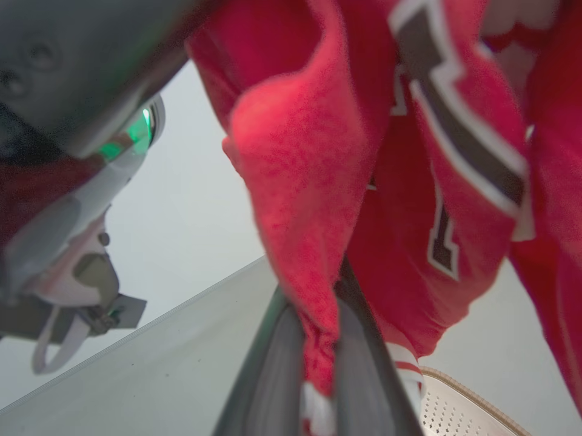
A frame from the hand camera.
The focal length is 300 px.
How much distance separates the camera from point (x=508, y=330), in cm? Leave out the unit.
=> 59.5
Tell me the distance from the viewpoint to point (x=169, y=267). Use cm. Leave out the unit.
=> 72.5
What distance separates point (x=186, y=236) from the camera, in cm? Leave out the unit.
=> 71.8
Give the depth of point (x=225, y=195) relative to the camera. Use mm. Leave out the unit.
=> 732
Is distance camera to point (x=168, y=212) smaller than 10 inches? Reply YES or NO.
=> NO
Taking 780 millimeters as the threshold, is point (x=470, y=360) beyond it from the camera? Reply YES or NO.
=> NO
